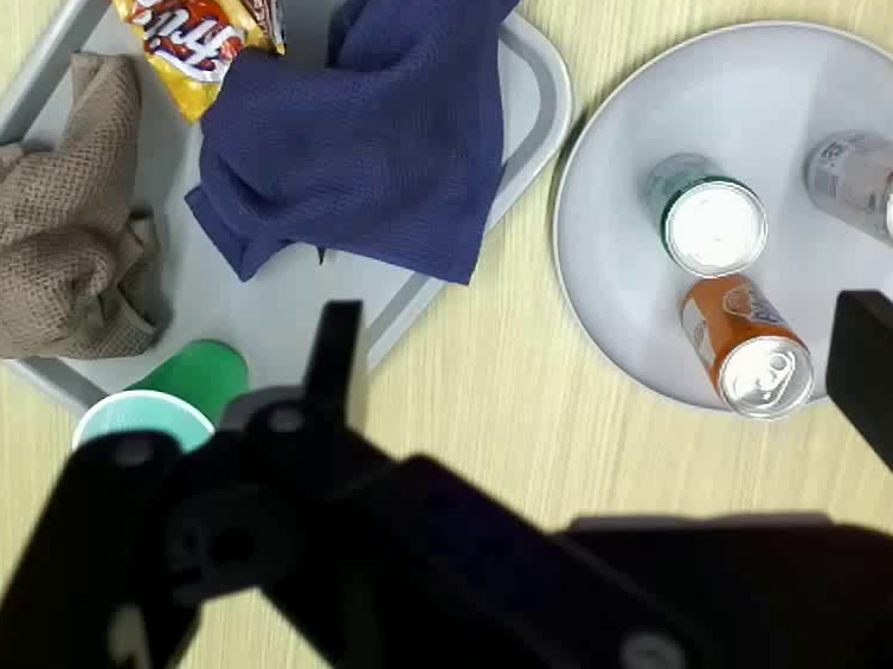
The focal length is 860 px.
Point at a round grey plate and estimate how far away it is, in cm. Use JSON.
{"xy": [768, 84], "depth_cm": 55.3}
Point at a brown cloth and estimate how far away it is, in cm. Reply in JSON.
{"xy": [57, 256], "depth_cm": 53.1}
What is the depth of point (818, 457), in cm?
62.1
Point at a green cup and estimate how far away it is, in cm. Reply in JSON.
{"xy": [178, 398], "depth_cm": 50.7}
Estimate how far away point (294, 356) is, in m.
0.62
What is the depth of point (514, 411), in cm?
62.4
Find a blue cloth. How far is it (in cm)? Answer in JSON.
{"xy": [352, 146], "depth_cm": 51.8}
